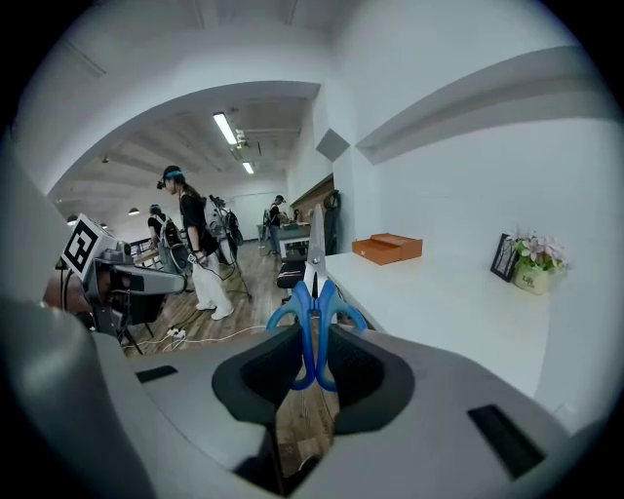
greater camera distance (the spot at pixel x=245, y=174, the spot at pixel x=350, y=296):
spot at pixel x=245, y=174
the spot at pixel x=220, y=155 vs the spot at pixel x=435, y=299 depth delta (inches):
153.5
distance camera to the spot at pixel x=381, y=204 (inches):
42.0
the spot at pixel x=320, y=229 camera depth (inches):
5.4
